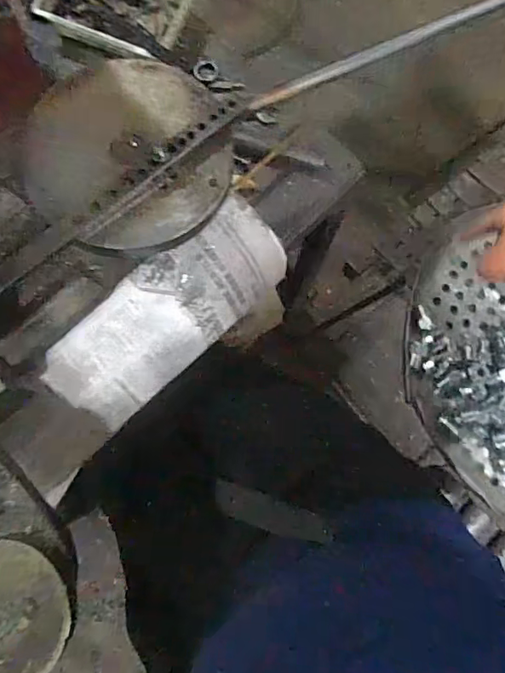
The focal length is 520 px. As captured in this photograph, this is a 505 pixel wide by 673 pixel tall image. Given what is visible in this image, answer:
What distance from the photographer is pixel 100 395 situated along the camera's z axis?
0.558 metres

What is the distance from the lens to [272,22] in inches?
59.76

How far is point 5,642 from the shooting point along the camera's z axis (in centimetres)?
36.5

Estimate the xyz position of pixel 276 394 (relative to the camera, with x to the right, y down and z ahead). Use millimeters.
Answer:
(30, 72, 667)

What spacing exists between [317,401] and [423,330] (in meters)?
0.160

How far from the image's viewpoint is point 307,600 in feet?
1.731

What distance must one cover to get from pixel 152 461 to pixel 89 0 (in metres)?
0.600

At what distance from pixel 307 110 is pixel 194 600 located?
1064 millimetres

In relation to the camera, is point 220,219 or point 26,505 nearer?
point 26,505

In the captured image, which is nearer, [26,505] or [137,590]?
[26,505]

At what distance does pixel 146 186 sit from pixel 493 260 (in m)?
0.313

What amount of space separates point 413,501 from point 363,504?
0.052 metres

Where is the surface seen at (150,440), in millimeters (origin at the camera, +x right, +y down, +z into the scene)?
(-128, 129, 657)

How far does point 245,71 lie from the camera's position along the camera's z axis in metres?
1.618

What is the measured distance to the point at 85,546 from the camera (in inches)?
49.94

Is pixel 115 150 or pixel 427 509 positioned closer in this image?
pixel 115 150

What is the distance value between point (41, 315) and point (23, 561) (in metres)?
0.194

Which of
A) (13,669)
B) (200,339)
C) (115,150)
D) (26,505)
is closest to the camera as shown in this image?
(13,669)

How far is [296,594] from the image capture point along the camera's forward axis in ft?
1.744

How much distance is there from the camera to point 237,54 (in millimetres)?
1583

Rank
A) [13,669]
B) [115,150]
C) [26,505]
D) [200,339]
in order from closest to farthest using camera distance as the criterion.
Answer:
1. [13,669]
2. [26,505]
3. [115,150]
4. [200,339]

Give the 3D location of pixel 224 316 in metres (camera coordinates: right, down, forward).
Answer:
(-0.033, -0.025, 0.600)

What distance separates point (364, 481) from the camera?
58.8 cm
